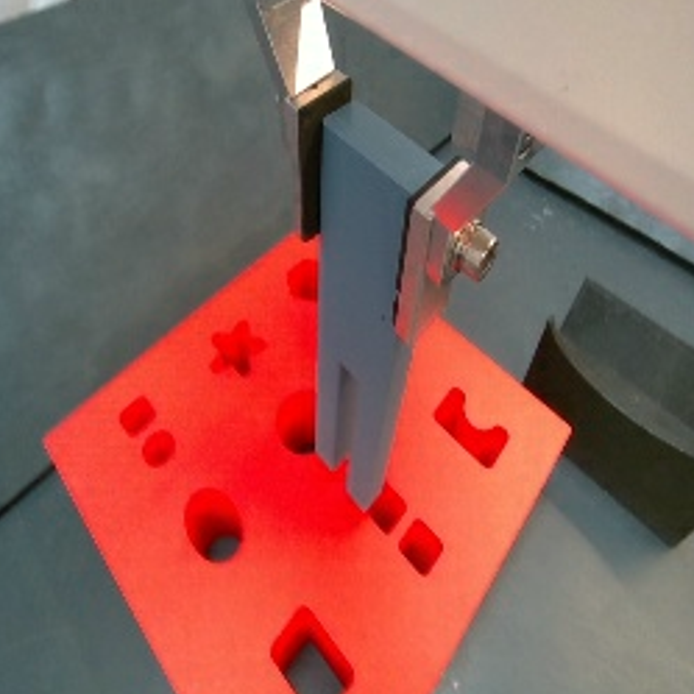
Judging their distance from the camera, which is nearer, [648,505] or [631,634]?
[631,634]

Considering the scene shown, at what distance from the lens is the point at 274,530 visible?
233 mm

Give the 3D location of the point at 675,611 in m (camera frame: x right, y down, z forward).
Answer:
(0.200, 0.121, 0.267)

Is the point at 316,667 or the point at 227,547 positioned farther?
the point at 227,547

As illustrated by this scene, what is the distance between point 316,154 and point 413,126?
1.266ft

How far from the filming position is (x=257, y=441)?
26.0 cm

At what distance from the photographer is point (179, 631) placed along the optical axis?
0.21 m

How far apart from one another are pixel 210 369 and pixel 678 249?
433 mm

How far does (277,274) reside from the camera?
332mm

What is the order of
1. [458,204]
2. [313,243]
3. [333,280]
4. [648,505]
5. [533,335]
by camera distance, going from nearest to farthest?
1. [458,204]
2. [333,280]
3. [648,505]
4. [313,243]
5. [533,335]

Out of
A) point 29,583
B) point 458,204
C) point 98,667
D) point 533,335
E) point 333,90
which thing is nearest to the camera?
point 458,204

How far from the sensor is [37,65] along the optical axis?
297mm

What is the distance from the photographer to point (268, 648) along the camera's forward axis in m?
0.20

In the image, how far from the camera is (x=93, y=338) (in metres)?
0.31

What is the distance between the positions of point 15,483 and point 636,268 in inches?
21.03

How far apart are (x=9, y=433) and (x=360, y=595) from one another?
24.7 centimetres

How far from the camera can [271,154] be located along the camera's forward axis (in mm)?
393

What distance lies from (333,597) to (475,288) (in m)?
0.26

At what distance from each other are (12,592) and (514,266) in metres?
0.43

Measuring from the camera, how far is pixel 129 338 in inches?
12.86

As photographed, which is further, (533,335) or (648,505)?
(533,335)

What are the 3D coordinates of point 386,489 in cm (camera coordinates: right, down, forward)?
(2.2, 6.1, 25.1)

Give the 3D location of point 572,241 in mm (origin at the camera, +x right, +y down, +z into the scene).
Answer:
(226, -80, 440)
